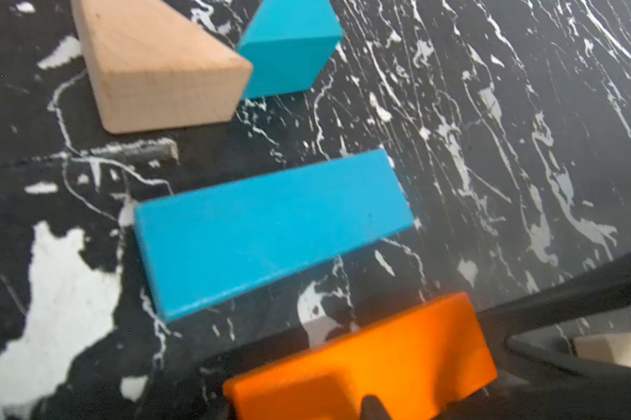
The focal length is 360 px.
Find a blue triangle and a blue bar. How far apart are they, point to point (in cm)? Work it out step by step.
Blue triangle: at (294, 33), depth ≈ 11.4 cm
Blue bar: at (226, 238), depth ≈ 10.1 cm
Gap in the image plane ≈ 6.2 cm
Depth gap = 11.4 − 10.1 = 1.3 cm
Straight-line distance = √(gap in the image plane² + depth gap²) = √(6.2² + 1.3²) = 6.3 cm
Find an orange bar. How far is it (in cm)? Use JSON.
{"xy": [419, 359], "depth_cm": 10.4}
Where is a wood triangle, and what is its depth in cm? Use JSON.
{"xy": [168, 77], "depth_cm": 9.6}
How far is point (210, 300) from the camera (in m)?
0.094
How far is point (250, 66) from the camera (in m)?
0.106
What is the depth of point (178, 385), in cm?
9.7
